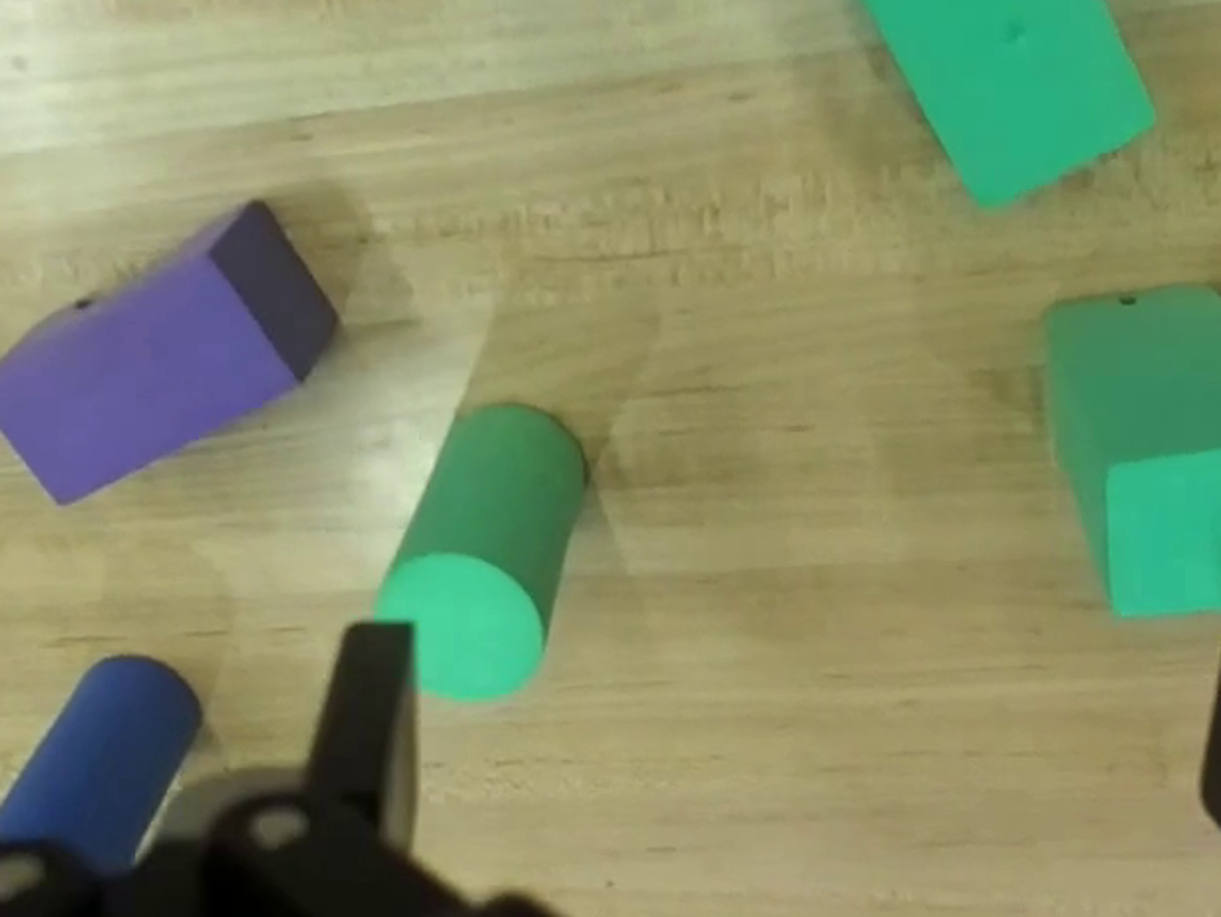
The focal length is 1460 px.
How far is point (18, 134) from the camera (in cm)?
35.6
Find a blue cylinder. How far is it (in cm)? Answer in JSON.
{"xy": [102, 760], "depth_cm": 40.3}
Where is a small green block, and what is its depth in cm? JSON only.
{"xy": [977, 2], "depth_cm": 27.4}
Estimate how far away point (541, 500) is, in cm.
34.6
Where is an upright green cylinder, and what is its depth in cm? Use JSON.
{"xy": [496, 528], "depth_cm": 32.5}
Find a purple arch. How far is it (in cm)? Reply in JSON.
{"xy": [150, 372], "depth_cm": 33.8}
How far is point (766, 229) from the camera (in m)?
0.341
